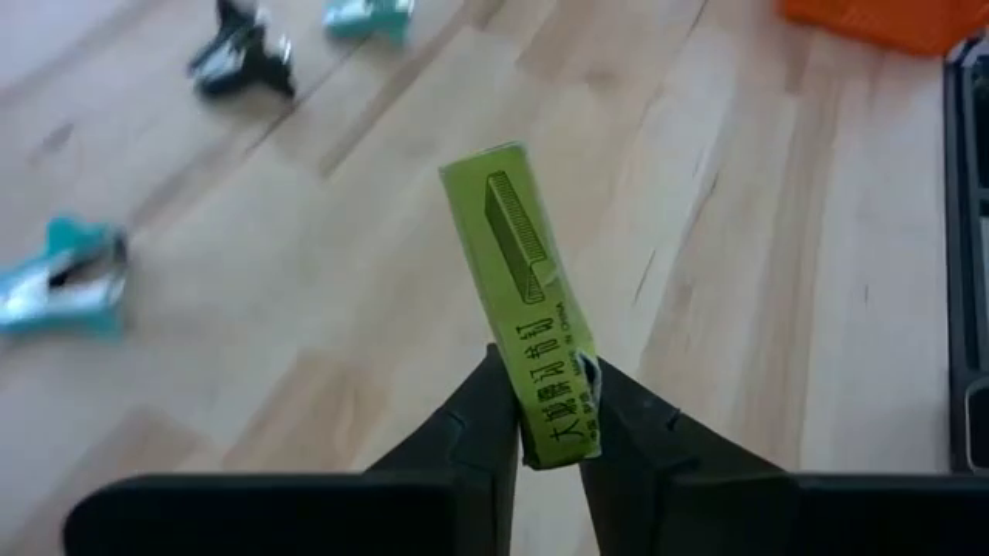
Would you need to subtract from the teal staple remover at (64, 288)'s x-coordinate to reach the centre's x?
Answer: no
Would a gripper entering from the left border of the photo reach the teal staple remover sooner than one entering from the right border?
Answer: yes
